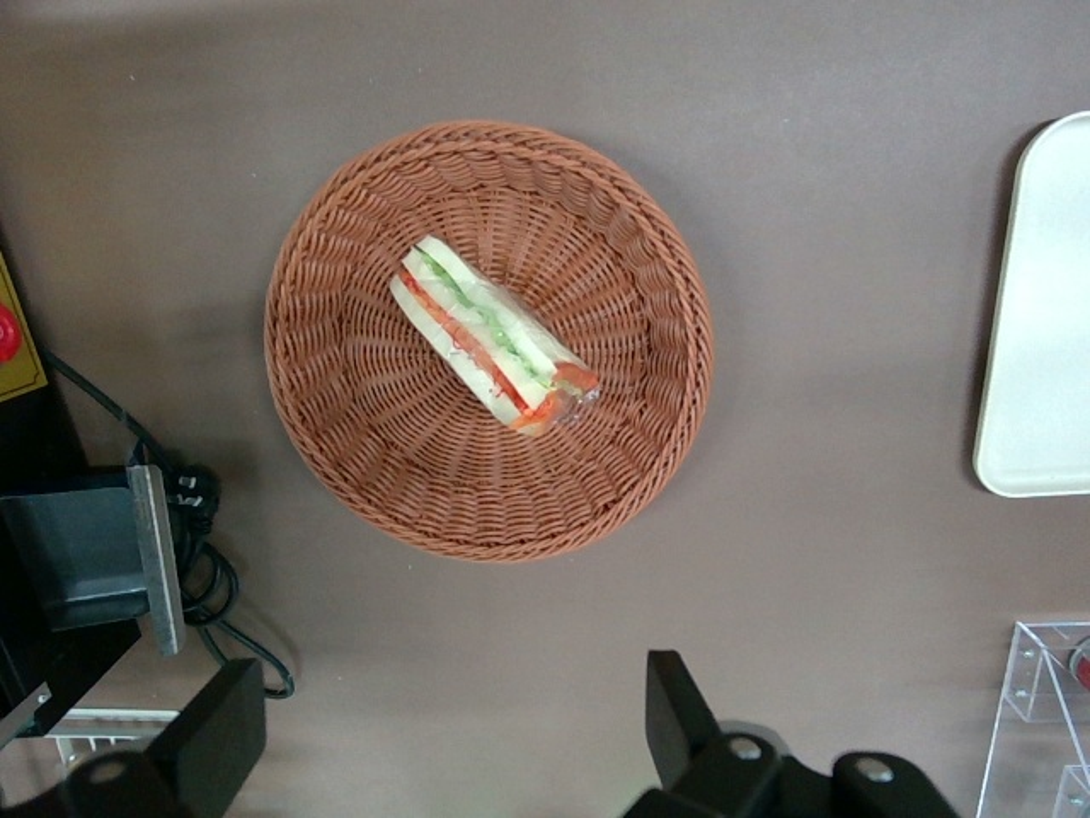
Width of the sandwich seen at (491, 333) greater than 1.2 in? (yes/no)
yes

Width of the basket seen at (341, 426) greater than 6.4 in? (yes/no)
yes

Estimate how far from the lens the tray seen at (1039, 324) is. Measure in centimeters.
around 46 cm

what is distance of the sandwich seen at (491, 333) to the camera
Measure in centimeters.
around 38 cm

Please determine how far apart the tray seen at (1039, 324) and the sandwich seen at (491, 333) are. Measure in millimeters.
around 384 mm

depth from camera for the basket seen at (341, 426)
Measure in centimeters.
around 48 cm

